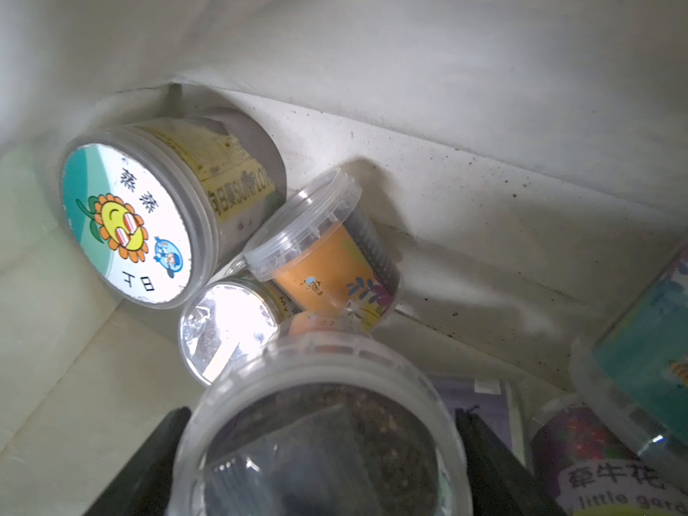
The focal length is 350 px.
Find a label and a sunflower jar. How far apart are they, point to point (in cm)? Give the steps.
Label: at (122, 213), depth ≈ 15.1 cm
Sunflower jar: at (173, 187), depth ≈ 13.9 cm
Gap across the image ≈ 2.9 cm
Depth gap = 15.1 - 13.9 = 1.2 cm
Straight-line distance = sqrt(gap across the image^2 + depth gap^2) = sqrt(2.9^2 + 1.2^2) = 3.1 cm
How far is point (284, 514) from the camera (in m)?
0.072
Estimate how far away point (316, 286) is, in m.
0.156
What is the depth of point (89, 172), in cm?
14.6
